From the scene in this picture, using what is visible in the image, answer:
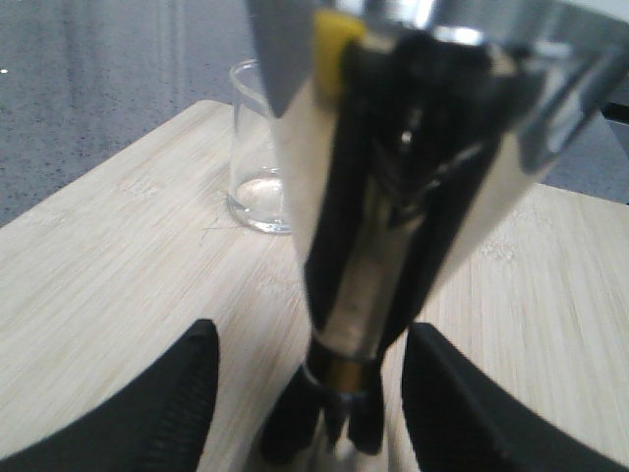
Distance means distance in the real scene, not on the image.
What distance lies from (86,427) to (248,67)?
0.535 feet

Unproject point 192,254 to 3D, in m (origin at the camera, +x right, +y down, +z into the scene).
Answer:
(-0.048, 0.015, 0.190)

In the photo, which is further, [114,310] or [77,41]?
[77,41]

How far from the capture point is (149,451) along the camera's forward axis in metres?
0.067

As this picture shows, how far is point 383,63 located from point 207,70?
36.7cm

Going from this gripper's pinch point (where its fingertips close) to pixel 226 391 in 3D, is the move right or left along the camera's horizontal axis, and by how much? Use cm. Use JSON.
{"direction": "left", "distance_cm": 2.6}

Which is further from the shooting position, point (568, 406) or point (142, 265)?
point (142, 265)

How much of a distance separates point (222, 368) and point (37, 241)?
0.091 metres

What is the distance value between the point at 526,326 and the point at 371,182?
125 mm

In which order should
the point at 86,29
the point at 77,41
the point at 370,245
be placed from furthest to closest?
1. the point at 86,29
2. the point at 77,41
3. the point at 370,245

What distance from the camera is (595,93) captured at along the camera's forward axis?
5.88 inches

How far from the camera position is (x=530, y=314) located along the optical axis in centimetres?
18.9

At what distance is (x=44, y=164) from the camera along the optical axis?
0.260 meters

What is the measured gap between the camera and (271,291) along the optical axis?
0.590 ft

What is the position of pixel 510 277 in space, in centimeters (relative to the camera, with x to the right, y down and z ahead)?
(8.3, 2.6, 20.7)

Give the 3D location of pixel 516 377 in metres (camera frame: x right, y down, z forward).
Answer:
(0.067, 0.053, 0.162)

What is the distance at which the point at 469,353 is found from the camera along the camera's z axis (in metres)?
0.168

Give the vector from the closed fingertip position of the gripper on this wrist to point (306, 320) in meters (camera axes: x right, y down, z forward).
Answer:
(-0.003, 0.003, 0.054)

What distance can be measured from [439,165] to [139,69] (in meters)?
0.367

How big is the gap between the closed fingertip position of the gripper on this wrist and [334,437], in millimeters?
24

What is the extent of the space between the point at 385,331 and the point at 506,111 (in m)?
0.057

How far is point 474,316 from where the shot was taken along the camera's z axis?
0.603 feet

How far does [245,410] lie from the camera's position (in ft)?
0.454

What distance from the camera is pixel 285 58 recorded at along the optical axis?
3.88 inches

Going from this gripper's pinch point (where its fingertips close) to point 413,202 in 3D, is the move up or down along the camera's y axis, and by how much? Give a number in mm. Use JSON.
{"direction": "up", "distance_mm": 36}

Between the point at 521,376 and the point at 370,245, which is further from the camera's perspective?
the point at 521,376

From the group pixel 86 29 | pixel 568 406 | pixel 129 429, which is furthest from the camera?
pixel 86 29
